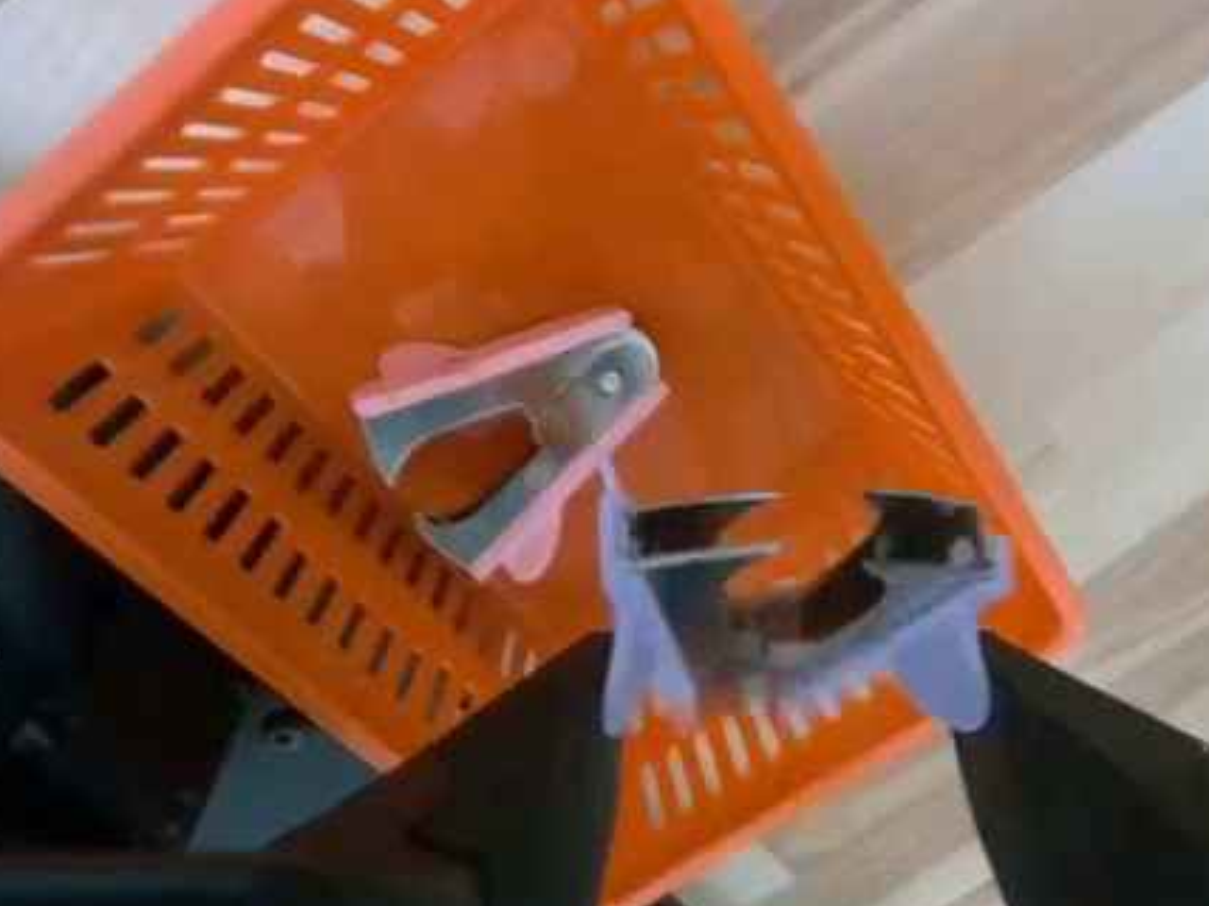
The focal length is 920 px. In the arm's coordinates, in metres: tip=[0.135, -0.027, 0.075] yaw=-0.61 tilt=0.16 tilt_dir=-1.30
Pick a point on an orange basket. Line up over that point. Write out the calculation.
Orange basket: pixel (142, 307)
Spot straight below the gripper: (704, 409)
Error right in the image ≈ -0.097 m
Error up in the image ≈ 0.029 m
Image right, in the arm's axes = (cos(yaw), sin(yaw)) = (cos(-0.61), sin(-0.61)) = (0.820, -0.573)
Image up, in the arm's axes = (-sin(yaw), cos(yaw)) = (0.573, 0.820)
Move = error right * image right + error up * image up = -0.097 * (0.820, -0.573) + 0.029 * (0.573, 0.820) = (-0.063, 0.079) m
New position = tip + move = (0.135, -0.027) + (-0.063, 0.079) = (0.072, 0.052) m
Distance to move = sqrt((-0.063)^2 + 0.079^2) = 0.101 m
Lined up already (within 0.02 m)? 0.101 >= 0.02, so no
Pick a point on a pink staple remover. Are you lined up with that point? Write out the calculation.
Pink staple remover: pixel (511, 428)
Spot straight below the gripper: (704, 409)
Error right in the image ≈ -0.040 m
Error up in the image ≈ 0.000 m
Image right, in the arm's axes = (cos(yaw), sin(yaw)) = (cos(-0.61), sin(-0.61)) = (0.820, -0.573)
Image up, in the arm's axes = (-sin(yaw), cos(yaw)) = (0.573, 0.820)
Move = error right * image right + error up * image up = -0.040 * (0.820, -0.573) + 0.000 * (0.573, 0.820) = (-0.033, 0.023) m
New position = tip + move = (0.135, -0.027) + (-0.033, 0.023) = (0.102, -0.004) m
Distance to move = sqrt((-0.033)^2 + 0.023^2) = 0.040 m
Lined up (within 0.02 m)? 0.040 >= 0.02, so no
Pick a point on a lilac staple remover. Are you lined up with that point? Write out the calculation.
Lilac staple remover: pixel (791, 604)
Spot straight below the gripper: (704, 409)
Error right in the image ≈ -0.004 m
Error up in the image ≈ 0.018 m (as if seen from straight overhead; perspective puts the point's pixel below the landing spot)
Image right, in the arm's axes = (cos(yaw), sin(yaw)) = (cos(-0.61), sin(-0.61)) = (0.820, -0.573)
Image up, in the arm's axes = (-sin(yaw), cos(yaw)) = (0.573, 0.820)
Move = error right * image right + error up * image up = -0.004 * (0.820, -0.573) + 0.018 * (0.573, 0.820) = (0.007, 0.017) m
New position = tip + move = (0.135, -0.027) + (0.007, 0.017) = (0.142, -0.010) m
Distance to move = sqrt(0.007^2 + 0.017^2) = 0.018 m
Lined up (within 0.02 m)? 0.018 < 0.02, so yes
